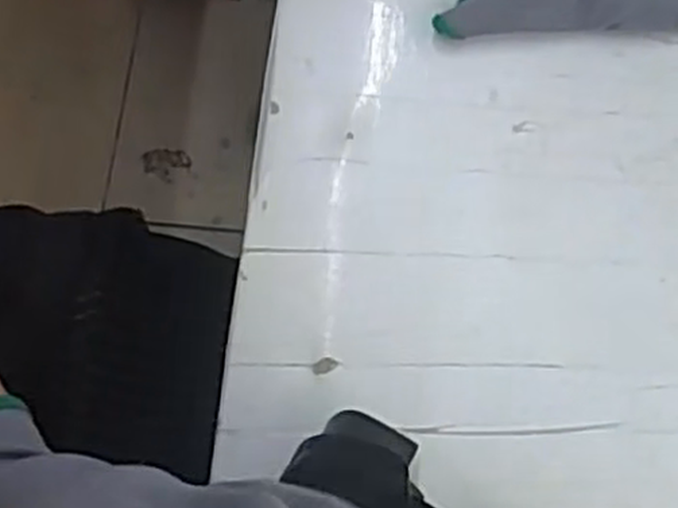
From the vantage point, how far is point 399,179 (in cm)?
37.8

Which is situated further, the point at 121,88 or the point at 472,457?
the point at 121,88

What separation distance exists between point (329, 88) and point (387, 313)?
0.324 feet

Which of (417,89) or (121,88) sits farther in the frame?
(121,88)

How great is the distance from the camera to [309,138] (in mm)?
385

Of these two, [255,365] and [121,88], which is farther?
[121,88]

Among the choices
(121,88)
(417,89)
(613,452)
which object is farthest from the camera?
(121,88)

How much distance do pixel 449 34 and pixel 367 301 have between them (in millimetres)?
118

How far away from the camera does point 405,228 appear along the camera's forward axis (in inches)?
14.69

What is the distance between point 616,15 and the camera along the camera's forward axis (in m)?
0.38

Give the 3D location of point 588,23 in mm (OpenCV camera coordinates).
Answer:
(106, -98, 378)

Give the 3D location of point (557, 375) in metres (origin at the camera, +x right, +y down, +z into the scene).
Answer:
(0.087, 0.048, 0.360)

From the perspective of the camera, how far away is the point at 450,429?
0.36m

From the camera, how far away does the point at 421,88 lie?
0.39m

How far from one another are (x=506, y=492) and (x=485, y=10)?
0.20m

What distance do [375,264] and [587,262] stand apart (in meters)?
0.09

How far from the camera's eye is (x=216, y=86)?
1215mm

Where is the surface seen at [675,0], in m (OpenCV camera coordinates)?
(0.145, -0.109, 0.376)

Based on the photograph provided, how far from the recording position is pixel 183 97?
4.026ft

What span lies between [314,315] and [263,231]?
4.1cm

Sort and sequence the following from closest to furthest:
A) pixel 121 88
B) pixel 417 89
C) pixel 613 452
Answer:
1. pixel 613 452
2. pixel 417 89
3. pixel 121 88

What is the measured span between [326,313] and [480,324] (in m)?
0.06

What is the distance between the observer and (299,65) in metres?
0.39
